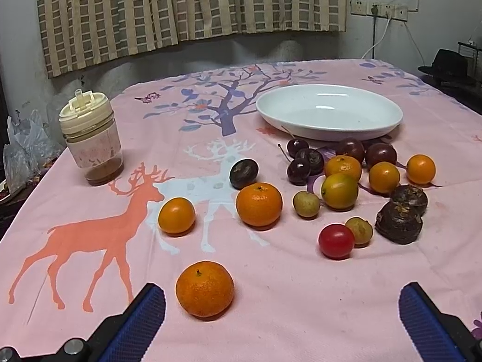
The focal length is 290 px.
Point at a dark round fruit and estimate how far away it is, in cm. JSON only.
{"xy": [244, 173], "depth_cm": 32.4}
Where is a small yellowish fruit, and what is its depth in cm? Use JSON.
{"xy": [359, 230], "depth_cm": 24.9}
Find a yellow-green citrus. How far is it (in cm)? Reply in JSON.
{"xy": [339, 191], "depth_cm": 28.3}
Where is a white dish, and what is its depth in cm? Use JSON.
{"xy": [328, 110], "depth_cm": 52.0}
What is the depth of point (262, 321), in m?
0.196
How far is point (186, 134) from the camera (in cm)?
46.3
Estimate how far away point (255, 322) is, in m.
0.195
